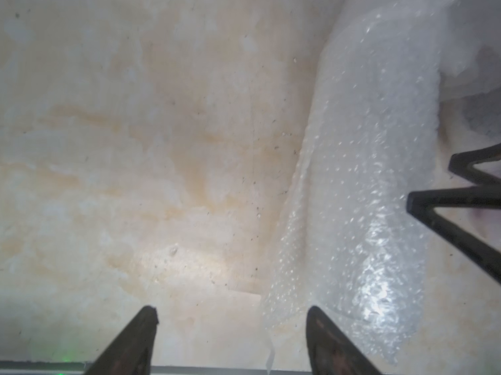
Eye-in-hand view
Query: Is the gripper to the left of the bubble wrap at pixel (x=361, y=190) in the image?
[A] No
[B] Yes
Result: [B] Yes
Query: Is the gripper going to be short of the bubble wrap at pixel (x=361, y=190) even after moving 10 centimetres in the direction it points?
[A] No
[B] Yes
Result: [A] No
